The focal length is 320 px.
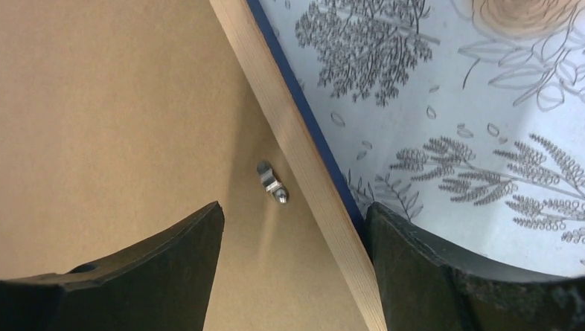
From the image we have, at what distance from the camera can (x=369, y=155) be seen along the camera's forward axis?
147 mm

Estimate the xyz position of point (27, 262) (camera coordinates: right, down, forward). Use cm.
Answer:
(-19.4, 7.1, 23.3)

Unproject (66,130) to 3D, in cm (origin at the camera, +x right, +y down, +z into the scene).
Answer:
(-13.9, -2.2, 19.8)

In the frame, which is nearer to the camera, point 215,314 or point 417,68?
point 417,68

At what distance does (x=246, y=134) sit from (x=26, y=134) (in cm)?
15.9

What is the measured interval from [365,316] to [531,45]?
0.429 ft

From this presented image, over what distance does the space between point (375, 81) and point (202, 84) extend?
3.35 inches

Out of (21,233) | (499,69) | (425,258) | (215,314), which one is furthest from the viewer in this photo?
(21,233)

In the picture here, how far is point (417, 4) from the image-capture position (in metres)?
0.129

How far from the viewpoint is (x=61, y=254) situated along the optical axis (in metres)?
0.220

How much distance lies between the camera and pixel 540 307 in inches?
1.82

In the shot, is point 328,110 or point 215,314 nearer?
point 328,110

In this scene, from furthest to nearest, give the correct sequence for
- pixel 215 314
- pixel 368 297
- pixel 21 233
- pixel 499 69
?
1. pixel 21 233
2. pixel 215 314
3. pixel 368 297
4. pixel 499 69

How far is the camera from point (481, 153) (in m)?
0.131

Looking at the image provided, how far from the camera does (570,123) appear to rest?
11.9 centimetres

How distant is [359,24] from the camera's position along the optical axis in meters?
0.138

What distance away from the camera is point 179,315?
9.7cm

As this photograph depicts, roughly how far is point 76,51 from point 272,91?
12.9 cm

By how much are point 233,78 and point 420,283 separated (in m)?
0.121

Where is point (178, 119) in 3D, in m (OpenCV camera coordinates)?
(-0.061, -0.025, 0.171)

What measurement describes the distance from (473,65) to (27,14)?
0.794 ft

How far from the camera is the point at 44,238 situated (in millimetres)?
223

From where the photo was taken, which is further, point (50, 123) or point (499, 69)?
point (50, 123)
